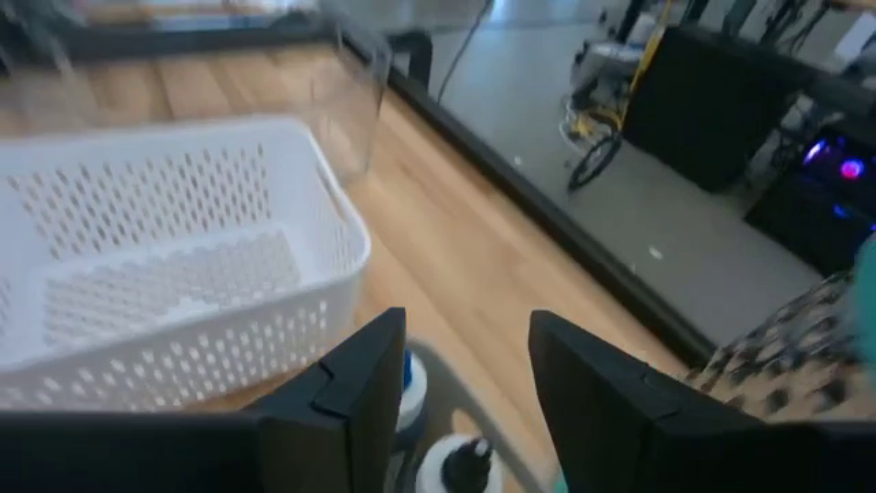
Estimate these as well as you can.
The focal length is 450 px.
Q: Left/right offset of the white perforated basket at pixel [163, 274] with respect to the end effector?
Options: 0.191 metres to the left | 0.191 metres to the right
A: 0.191 metres to the left
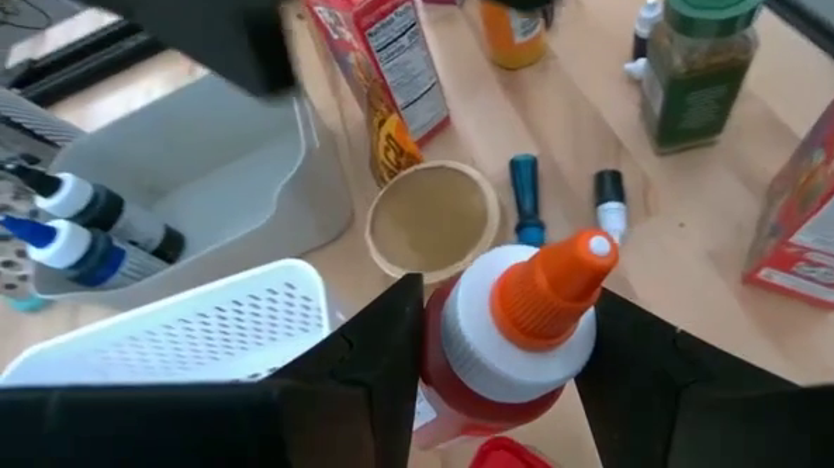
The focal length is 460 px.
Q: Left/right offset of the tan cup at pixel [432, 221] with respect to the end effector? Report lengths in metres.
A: 0.020 metres to the left
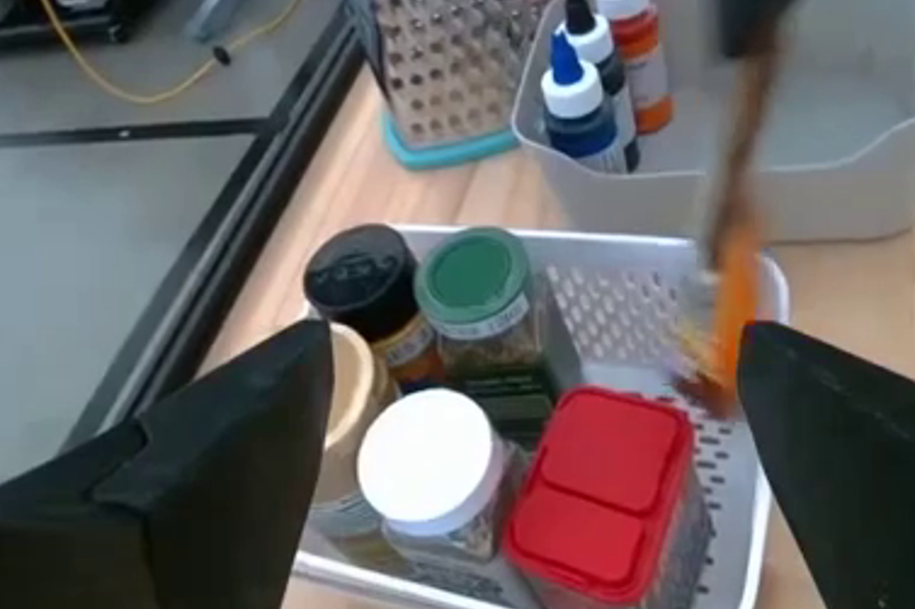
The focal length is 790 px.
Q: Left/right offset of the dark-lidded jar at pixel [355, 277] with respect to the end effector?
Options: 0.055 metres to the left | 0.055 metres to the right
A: 0.055 metres to the left
